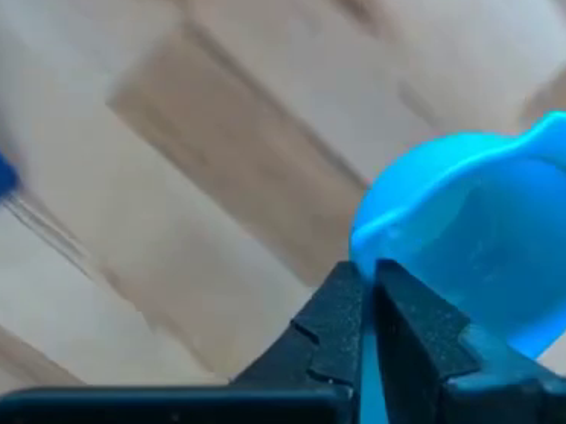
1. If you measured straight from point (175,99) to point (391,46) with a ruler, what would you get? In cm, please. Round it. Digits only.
7
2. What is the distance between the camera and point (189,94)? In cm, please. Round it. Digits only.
17
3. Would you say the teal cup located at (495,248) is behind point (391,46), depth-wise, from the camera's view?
No
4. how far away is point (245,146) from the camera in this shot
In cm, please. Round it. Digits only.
17
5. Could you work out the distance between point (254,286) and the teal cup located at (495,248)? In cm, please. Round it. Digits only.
9
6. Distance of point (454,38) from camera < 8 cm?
No
